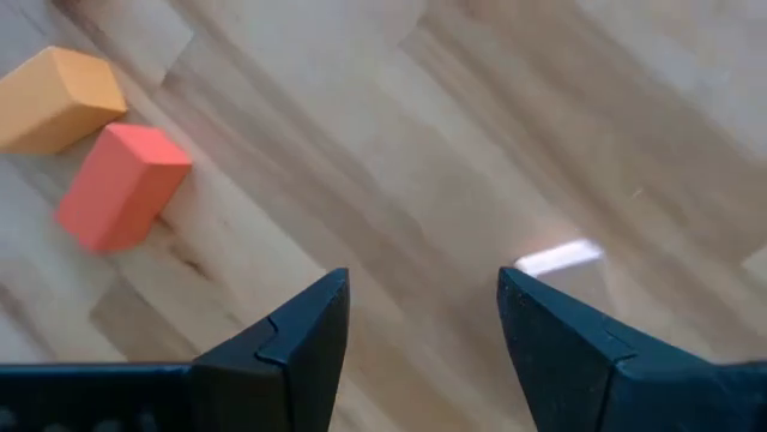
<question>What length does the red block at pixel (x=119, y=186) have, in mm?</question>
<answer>68 mm</answer>
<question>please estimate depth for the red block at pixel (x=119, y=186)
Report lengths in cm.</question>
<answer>18.2 cm</answer>
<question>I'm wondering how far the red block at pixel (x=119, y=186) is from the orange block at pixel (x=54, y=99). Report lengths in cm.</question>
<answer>5.4 cm</answer>
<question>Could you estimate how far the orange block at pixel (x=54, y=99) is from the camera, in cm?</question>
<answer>18.5 cm</answer>
